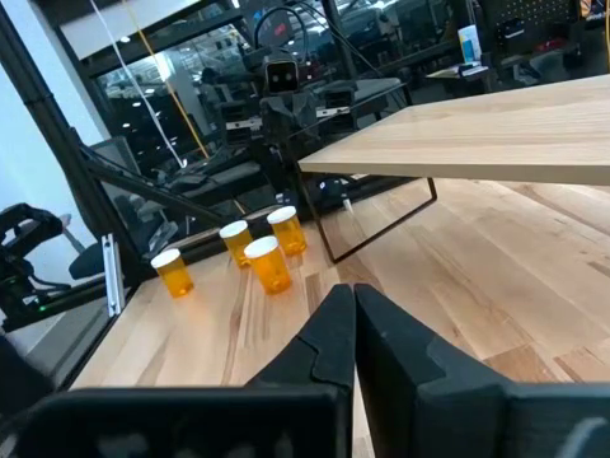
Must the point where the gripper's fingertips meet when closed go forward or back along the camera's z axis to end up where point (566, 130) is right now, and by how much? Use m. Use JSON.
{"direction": "forward", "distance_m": 0.161}

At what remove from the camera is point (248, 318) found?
1.652 ft

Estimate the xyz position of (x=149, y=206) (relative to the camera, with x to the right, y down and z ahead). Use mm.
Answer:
(-306, -44, 820)

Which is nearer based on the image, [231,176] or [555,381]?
[555,381]

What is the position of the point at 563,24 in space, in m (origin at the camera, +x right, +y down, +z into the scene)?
(1.348, -1.063, 2.082)

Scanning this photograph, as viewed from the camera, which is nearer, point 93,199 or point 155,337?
point 155,337

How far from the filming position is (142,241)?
0.792 m

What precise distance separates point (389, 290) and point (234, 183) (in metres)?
0.733

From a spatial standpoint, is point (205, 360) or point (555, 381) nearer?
point (555, 381)

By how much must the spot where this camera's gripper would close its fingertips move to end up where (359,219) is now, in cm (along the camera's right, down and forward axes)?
(7.4, -3.4, 55.4)

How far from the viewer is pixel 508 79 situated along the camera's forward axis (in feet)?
7.335

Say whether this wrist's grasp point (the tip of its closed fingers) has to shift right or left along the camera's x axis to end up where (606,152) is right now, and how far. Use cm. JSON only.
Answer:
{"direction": "right", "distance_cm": 15.1}

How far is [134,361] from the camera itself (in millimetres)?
509

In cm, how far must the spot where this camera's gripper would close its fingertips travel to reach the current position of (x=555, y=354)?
25.8

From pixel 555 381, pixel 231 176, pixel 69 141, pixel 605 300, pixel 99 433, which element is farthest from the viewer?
pixel 231 176

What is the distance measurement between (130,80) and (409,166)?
12.288ft

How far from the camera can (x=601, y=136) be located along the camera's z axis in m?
0.239

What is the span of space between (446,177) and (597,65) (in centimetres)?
269.7

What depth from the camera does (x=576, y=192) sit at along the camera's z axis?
482 millimetres

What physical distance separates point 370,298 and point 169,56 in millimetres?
3833

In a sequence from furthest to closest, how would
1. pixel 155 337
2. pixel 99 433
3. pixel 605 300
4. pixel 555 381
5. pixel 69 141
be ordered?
pixel 69 141
pixel 155 337
pixel 605 300
pixel 555 381
pixel 99 433

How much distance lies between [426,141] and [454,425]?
13.99 inches

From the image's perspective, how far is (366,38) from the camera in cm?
359.4

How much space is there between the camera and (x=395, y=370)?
0.066m

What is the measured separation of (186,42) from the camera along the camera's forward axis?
11.203ft

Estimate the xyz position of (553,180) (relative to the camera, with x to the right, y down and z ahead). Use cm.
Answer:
(14.3, -2.8, 23.1)

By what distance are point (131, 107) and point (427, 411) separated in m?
3.990
